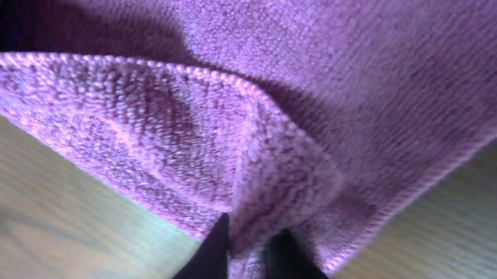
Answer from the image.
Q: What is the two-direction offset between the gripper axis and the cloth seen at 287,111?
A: 1.4 centimetres to the right; 4.4 centimetres up
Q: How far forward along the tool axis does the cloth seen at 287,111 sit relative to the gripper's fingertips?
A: approx. 0.9 centimetres
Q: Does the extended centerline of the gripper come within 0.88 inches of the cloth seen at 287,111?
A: no
